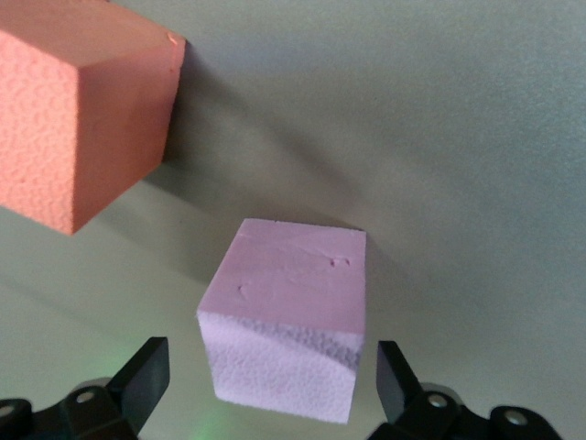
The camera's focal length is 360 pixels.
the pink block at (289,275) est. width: 2.4 inches.
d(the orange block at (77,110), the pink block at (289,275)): 3.6 inches.
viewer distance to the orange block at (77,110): 3.6 inches.
